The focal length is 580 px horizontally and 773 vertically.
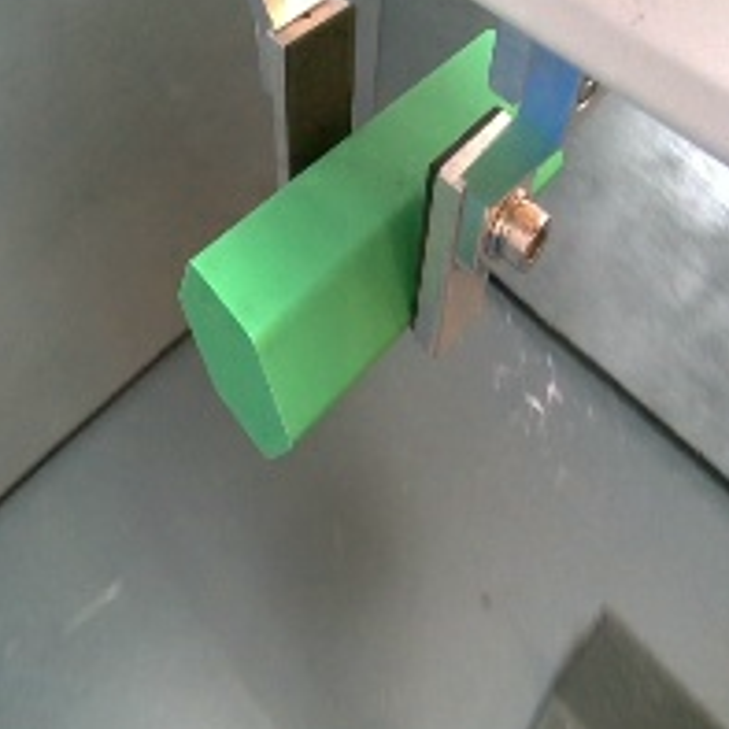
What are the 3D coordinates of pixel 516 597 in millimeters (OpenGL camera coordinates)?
(79, -91, -305)

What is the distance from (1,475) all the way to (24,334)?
5.6 cm

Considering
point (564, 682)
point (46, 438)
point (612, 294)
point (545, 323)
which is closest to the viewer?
point (564, 682)

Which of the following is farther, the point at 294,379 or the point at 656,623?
the point at 656,623

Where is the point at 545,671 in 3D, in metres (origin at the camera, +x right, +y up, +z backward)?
(0.089, -0.114, -0.289)

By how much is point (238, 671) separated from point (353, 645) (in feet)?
0.184

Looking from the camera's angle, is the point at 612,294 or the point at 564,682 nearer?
the point at 564,682

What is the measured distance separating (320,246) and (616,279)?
0.955 feet

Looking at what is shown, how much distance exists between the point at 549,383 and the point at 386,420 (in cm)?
10.7

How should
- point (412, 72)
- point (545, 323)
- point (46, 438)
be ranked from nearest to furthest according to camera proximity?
point (46, 438)
point (545, 323)
point (412, 72)

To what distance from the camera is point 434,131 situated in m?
0.143

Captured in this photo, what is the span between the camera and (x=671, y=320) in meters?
0.352

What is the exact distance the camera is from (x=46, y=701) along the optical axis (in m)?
0.256

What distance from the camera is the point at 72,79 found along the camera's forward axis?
297mm

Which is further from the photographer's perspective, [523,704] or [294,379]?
[523,704]

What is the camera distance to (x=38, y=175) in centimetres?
29.0

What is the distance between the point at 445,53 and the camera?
1.330 feet

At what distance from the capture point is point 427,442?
340 millimetres

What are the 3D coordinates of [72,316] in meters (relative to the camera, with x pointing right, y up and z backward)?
(-0.158, 0.020, -0.305)

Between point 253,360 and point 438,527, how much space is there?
22.0 cm

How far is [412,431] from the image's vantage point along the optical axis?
342 mm

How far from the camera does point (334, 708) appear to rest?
270 mm

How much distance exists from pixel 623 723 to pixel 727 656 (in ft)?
0.260
